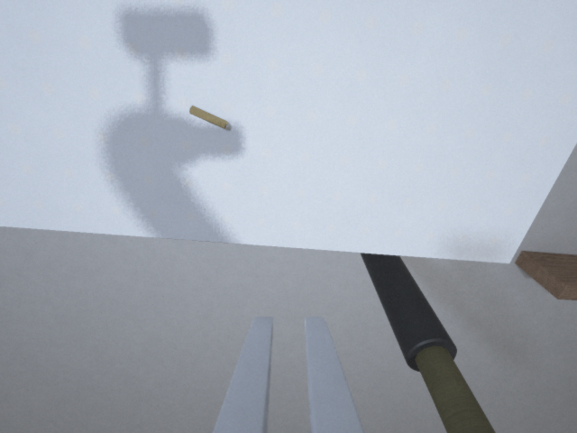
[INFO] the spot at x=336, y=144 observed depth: 0.36 metres.
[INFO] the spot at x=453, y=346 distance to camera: 0.51 metres.
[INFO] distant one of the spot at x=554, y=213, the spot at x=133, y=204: The spot at x=554, y=213.
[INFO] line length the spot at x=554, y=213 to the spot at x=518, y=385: 1.45 metres.
